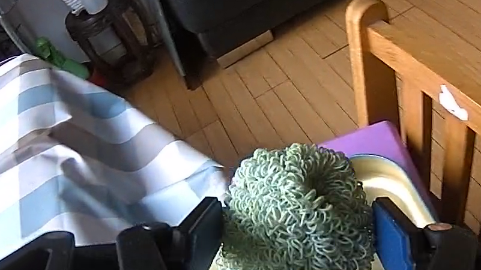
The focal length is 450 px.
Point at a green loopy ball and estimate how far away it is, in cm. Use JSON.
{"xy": [295, 261], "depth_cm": 11.5}
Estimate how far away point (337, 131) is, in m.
0.92
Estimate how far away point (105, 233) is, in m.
0.41
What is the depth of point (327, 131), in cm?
92.4
